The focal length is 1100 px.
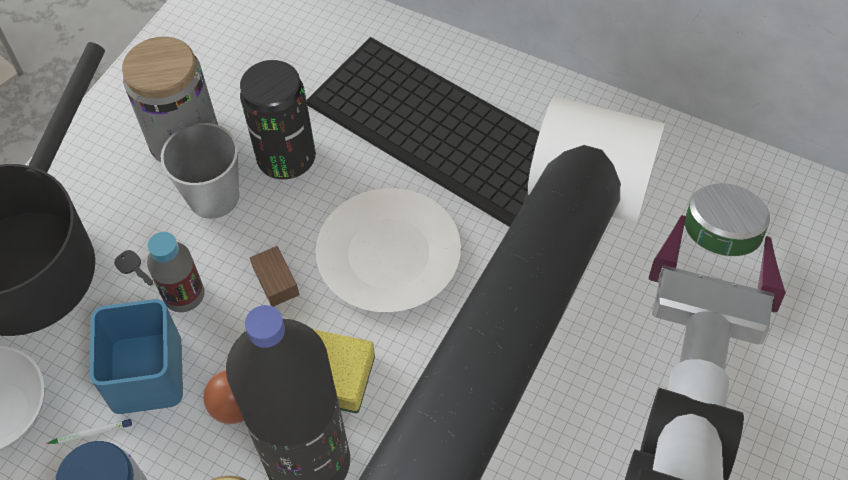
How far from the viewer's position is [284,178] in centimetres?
131.9

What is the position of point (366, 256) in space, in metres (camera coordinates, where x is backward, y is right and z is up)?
(-1.264, -0.066, -0.019)

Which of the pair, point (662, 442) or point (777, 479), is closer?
point (662, 442)

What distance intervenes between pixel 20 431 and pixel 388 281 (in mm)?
423

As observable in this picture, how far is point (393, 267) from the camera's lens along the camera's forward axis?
1256mm

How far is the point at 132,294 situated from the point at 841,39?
82.1 centimetres

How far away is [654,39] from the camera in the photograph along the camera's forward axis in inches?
50.84

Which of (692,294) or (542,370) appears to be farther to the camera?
(542,370)

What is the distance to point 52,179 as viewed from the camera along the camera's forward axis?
4.010 ft

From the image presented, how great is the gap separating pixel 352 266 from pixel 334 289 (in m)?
0.041

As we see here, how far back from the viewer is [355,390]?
1145mm

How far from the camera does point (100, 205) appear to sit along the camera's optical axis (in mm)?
1315

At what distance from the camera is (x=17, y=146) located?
2244mm

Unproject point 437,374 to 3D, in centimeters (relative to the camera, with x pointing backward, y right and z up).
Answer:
(-69.7, 0.9, -8.5)

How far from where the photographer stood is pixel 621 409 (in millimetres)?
1163

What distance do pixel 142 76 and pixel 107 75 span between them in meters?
0.216

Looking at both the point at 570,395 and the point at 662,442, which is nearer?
the point at 662,442
